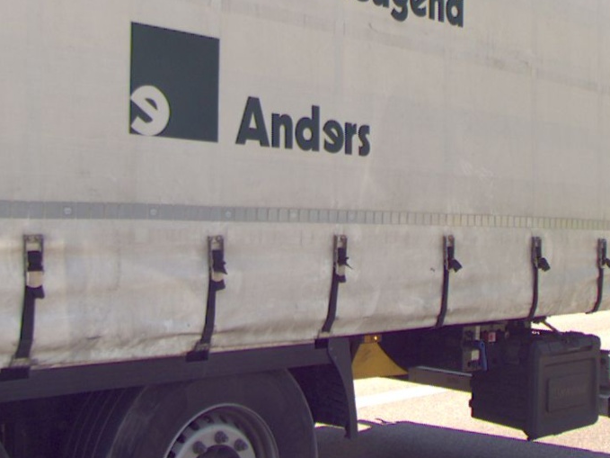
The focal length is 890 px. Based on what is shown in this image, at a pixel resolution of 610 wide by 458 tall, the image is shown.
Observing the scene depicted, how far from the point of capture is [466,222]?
4.31 metres

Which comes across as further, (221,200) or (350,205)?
(350,205)

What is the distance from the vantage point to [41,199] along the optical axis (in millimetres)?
2626

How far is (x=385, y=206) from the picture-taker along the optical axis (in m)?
3.71

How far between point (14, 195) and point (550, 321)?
12.6 feet

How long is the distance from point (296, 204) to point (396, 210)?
625 mm

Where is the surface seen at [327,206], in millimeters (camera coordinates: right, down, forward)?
(80, -83, 3405)

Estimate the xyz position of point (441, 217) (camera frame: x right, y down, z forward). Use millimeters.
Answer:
(598, -51, 3996)

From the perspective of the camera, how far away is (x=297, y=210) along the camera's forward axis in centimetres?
329

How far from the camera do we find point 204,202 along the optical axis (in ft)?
9.96

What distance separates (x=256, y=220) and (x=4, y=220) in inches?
37.5

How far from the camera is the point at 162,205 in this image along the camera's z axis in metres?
2.92

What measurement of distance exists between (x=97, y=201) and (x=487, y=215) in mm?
2118

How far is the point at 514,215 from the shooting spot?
14.4ft

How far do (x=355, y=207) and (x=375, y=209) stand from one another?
134 mm

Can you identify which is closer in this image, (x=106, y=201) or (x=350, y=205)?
(x=106, y=201)

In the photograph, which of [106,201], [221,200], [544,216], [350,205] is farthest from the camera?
[544,216]

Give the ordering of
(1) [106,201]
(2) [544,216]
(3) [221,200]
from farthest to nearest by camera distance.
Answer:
(2) [544,216] → (3) [221,200] → (1) [106,201]

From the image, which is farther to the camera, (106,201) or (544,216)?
(544,216)

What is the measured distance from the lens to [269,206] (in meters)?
3.55

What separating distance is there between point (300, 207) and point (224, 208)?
34cm

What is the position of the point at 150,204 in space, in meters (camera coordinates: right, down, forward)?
(-0.51, -0.08, 2.89)

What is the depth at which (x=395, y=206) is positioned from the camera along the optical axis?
384 centimetres
